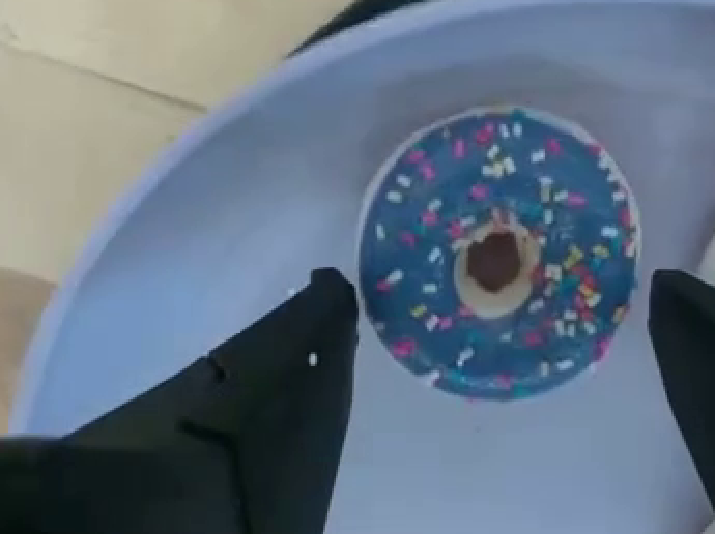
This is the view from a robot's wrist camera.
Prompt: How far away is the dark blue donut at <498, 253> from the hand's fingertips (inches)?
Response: 0.4

